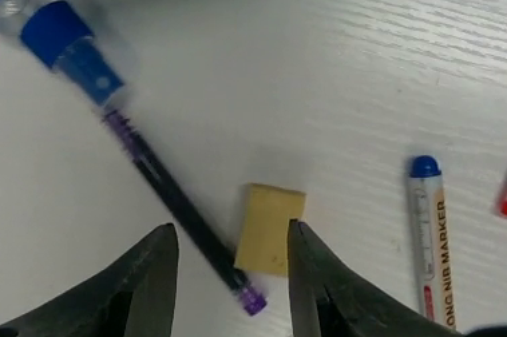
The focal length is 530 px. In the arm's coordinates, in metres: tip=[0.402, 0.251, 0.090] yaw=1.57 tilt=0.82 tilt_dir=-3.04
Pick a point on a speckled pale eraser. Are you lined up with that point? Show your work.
Speckled pale eraser: at (272, 206)
Where the gripper would land if it went straight down: (251, 210)
Offset right in the picture: about 0.008 m
Offset up in the picture: about 0.001 m
Picture right, in the arm's axes = (cos(yaw), sin(yaw)) = (cos(1.57), sin(1.57)) = (0.001, 1.000)
Picture up, in the arm's axes = (-sin(yaw), cos(yaw)) = (-1.000, 0.001)
Move = offset right * picture right + offset up * picture up = 0.008 * (0.001, 1.000) + 0.001 * (-1.000, 0.001) = (-0.001, 0.008) m
New position = tip + move = (0.402, 0.251) + (-0.001, 0.008) = (0.401, 0.259) m
Length of the move = sqrt((-0.001)^2 + 0.008^2) = 0.008 m
Lined up (within 0.02 m)? 0.008 < 0.02, so yes
